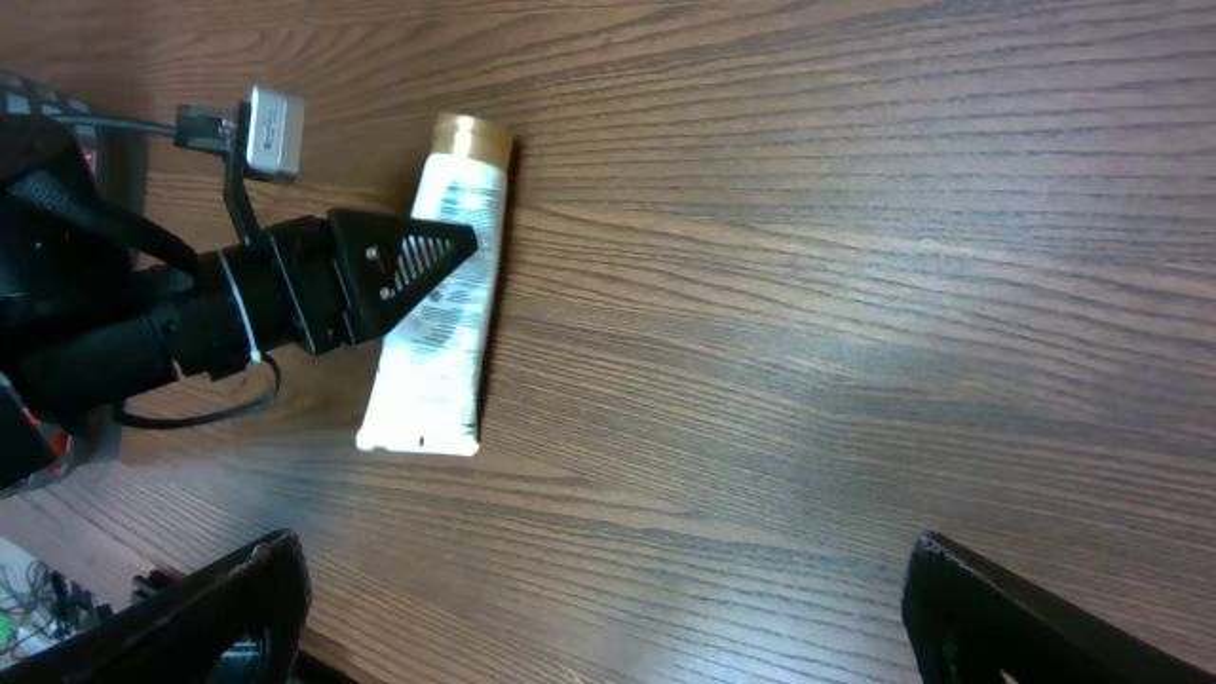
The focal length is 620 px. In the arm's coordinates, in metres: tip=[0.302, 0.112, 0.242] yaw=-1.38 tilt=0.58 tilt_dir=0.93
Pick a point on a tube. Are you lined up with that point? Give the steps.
Tube: at (420, 418)
Spot straight below the gripper: (798, 400)
Gap right in the image ≈ -0.238 m
Gap up in the image ≈ -0.022 m
Image right, in the arm's axes = (cos(yaw), sin(yaw)) = (cos(-1.38), sin(-1.38)) = (0.190, -0.982)
Image up, in the arm's axes = (-sin(yaw), cos(yaw)) = (0.982, 0.190)
Move = gap right × image right + gap up × image up = -0.238 × (0.190, -0.982) + (-0.022) × (0.982, 0.190) = (-0.067, 0.230) m
Goal = tip + move = (0.302, 0.112) + (-0.067, 0.230) = (0.235, 0.342) m
Length of the move = √((-0.067)² + 0.230²) = 0.240 m
Lined up (within 0.02 m)? 0.240 ≥ 0.02, so no
